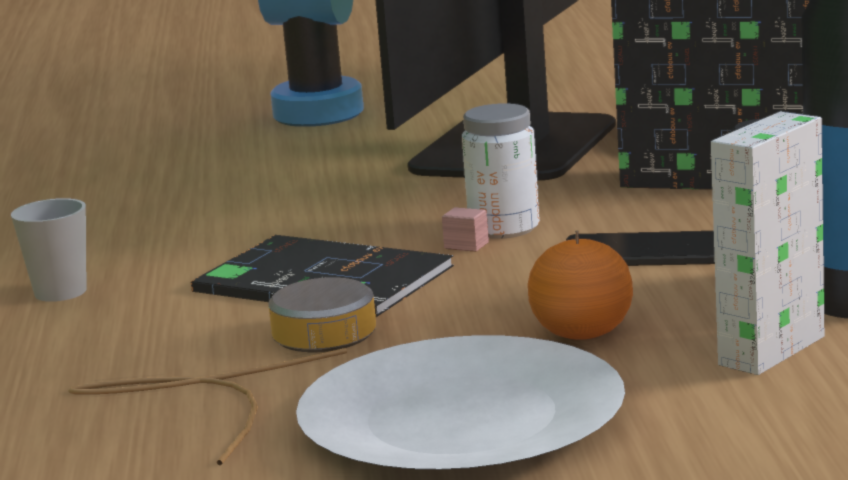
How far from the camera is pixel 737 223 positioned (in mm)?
1386

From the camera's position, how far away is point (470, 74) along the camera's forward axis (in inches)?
74.56

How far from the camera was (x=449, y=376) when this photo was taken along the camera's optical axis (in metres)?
1.447

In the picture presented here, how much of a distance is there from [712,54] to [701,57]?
1.1cm

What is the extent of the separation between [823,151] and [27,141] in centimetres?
106.8

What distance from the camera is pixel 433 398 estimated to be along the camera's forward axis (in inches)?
55.56

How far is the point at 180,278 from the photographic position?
172.2 cm

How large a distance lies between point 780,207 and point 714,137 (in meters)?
0.434

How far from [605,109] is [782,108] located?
0.381 meters

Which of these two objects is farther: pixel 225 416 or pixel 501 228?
pixel 501 228

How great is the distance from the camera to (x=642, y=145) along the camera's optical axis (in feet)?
6.071

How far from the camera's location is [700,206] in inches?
70.79

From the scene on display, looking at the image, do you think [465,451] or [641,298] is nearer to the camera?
[465,451]

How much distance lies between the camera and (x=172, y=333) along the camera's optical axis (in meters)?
1.592

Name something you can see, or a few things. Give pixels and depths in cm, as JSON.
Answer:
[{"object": "can", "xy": [322, 314], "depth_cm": 151.4}, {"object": "phone", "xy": [659, 247], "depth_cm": 167.4}]

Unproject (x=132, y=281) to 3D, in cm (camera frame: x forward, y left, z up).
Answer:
(172.5, 26.1, -3.7)

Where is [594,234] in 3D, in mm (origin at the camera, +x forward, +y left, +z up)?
(1721, -152, 5)

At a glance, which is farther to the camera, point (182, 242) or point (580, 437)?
point (182, 242)
